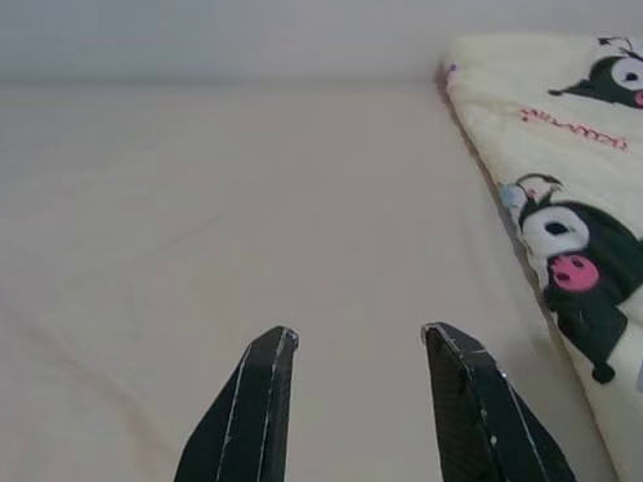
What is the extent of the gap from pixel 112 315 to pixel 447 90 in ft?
2.020

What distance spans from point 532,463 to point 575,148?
668mm

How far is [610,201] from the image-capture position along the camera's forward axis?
56.5cm

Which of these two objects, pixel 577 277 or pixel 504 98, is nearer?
pixel 577 277

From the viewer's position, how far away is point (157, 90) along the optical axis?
34.54 inches

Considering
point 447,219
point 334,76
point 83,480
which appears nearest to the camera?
point 83,480

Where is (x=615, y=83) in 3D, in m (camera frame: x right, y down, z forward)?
(0.440, -0.236, 0.793)

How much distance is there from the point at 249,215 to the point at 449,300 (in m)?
0.253

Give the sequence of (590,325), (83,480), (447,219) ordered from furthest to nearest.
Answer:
(447,219)
(590,325)
(83,480)

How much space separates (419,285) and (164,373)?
25.7cm

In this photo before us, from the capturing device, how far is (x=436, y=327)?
10.6 cm

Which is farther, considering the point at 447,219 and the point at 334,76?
the point at 334,76

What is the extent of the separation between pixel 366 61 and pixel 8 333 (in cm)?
67.8

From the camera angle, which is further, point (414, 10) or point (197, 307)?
point (414, 10)

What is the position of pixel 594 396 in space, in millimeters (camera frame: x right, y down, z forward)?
(213, 121, 407)

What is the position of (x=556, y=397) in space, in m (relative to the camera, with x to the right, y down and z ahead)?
(0.192, 0.128, 0.427)

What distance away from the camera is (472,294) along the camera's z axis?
524 mm

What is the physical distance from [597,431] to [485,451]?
397mm

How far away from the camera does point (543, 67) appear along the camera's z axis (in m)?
0.822

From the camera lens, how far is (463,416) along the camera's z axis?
8.6 centimetres

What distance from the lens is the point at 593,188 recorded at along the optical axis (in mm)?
584

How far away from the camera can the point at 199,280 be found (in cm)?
54.3

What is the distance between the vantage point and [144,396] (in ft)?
1.437
